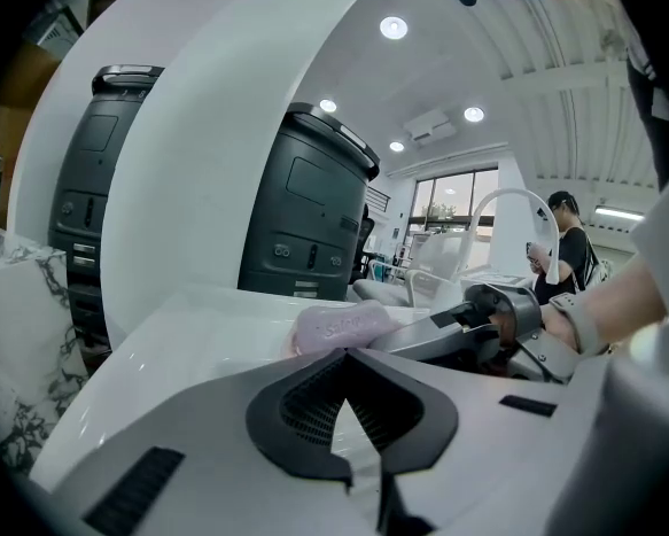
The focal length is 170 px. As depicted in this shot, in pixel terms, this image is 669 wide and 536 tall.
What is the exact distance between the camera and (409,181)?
6.191 m

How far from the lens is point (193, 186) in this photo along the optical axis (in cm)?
17.5

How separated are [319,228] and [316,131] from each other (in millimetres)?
341

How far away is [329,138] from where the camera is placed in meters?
0.517

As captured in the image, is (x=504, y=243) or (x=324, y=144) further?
(x=504, y=243)

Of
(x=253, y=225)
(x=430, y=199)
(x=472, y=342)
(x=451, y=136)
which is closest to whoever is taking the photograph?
(x=472, y=342)

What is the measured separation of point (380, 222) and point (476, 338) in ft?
23.331

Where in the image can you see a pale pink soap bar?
(337, 328)

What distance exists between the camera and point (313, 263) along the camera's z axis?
0.626 m

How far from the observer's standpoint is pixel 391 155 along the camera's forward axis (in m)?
5.804

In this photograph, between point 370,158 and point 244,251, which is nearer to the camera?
point 244,251

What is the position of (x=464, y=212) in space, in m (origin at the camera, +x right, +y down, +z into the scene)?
(3.917, -1.655, 4.329)

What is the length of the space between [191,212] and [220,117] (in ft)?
0.444

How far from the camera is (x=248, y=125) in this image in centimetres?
18.4

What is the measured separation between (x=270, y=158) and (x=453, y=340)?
58.5 centimetres

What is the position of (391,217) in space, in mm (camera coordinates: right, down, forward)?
(2308, -2039, 6594)

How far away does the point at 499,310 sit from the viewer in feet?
0.375

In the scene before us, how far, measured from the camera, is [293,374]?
0.248 ft
